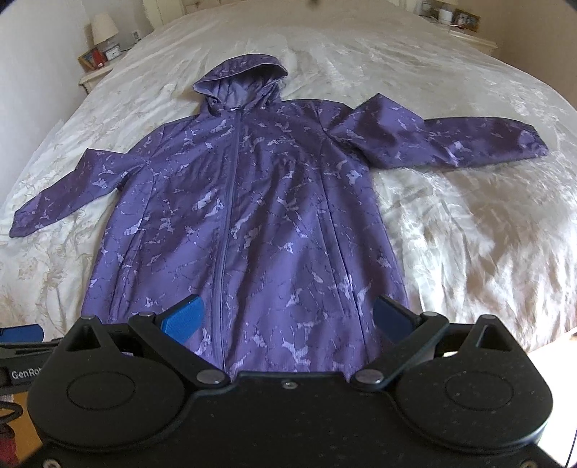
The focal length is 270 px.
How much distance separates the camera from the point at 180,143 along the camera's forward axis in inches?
18.67

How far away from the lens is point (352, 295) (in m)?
0.305

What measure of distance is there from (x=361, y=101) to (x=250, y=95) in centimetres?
25.9

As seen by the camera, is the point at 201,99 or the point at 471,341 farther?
the point at 201,99

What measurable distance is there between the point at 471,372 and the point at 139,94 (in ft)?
3.159

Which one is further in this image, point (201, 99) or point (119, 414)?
point (201, 99)

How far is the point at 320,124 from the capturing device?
47.4cm

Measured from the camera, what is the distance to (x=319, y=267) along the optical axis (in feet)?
1.078

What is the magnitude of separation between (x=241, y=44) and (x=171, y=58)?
29.1 centimetres

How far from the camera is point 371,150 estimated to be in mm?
400

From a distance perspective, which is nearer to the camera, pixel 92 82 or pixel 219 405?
pixel 219 405

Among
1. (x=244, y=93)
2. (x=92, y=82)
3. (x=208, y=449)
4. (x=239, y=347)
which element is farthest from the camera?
(x=92, y=82)

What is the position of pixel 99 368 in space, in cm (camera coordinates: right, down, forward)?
(-5.1, 3.3, 5.1)

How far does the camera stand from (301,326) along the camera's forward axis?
0.961 feet

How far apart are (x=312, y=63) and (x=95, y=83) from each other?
1600 millimetres

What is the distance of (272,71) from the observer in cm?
56.9

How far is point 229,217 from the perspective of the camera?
1.251 ft

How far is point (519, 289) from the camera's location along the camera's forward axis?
0.887ft

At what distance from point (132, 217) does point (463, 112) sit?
0.711 meters

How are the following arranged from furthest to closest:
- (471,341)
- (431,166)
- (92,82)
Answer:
(92,82), (431,166), (471,341)

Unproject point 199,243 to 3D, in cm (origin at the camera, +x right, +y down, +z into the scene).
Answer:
(-13.1, 0.1, 35.9)

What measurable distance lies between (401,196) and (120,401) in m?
0.417

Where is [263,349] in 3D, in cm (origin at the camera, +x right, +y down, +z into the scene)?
(-3.3, 12.0, 28.2)
